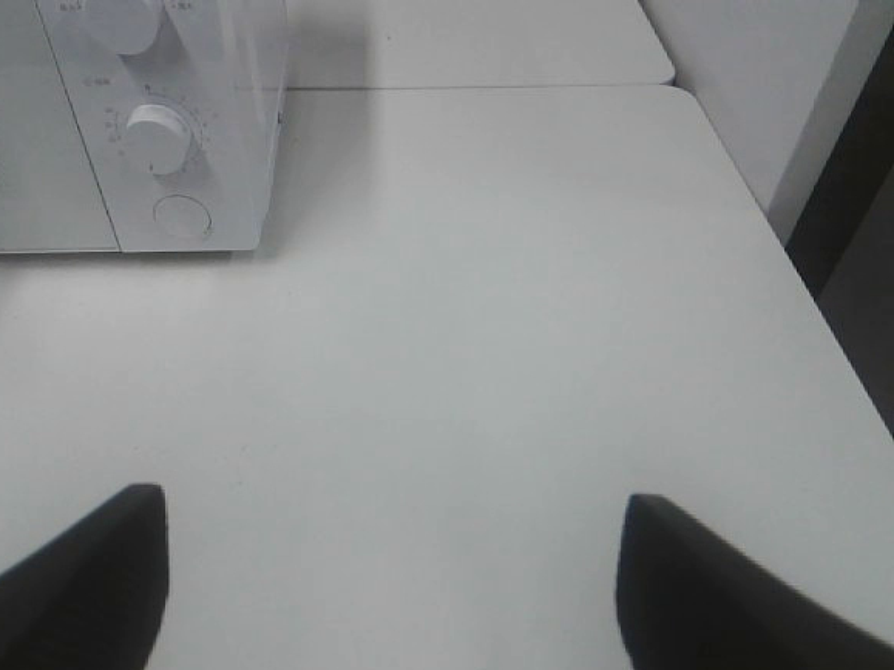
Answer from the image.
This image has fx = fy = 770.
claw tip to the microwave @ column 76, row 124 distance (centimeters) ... 40.3
